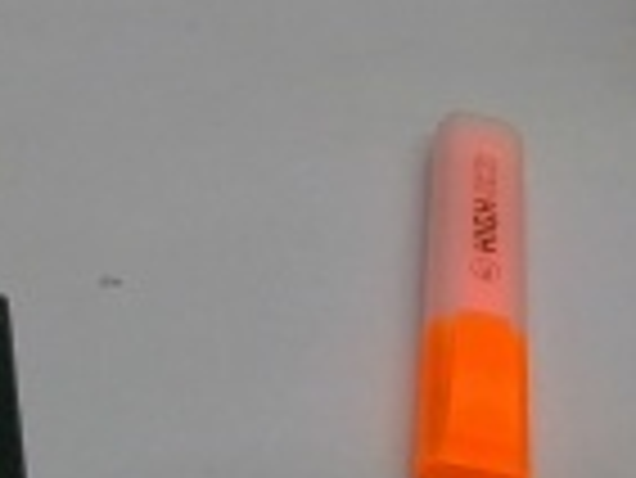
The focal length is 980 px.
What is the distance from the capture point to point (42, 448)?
0.643 feet

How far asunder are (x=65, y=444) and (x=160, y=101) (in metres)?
0.115

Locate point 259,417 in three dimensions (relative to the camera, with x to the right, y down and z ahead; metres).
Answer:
(-0.013, 0.039, 0.211)

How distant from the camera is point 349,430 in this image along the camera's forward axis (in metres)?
0.212

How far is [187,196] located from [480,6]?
5.83 inches

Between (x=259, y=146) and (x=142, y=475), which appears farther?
(x=259, y=146)

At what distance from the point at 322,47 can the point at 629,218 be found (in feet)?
0.355

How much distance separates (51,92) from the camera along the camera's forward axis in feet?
0.902

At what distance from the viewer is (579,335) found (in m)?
0.245

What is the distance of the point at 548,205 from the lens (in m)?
0.280

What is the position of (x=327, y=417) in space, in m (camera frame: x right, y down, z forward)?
(0.002, 0.039, 0.214)

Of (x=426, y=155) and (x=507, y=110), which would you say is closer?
(x=426, y=155)

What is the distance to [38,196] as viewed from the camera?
0.245m

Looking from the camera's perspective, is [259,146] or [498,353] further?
[259,146]

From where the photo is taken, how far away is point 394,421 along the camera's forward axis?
216 millimetres

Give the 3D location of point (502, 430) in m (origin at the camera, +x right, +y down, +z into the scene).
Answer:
(0.039, 0.041, 0.204)

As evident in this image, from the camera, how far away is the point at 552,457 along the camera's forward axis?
0.216 m

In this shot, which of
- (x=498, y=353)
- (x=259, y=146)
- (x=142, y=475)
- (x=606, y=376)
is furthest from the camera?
(x=259, y=146)

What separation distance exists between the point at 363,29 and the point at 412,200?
0.080m

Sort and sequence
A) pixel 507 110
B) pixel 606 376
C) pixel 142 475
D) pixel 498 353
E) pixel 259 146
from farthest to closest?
pixel 507 110 > pixel 259 146 > pixel 606 376 > pixel 498 353 > pixel 142 475

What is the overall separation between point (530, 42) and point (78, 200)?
0.170 meters

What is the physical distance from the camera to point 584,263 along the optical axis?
10.42 inches

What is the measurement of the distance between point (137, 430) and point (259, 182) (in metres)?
0.085
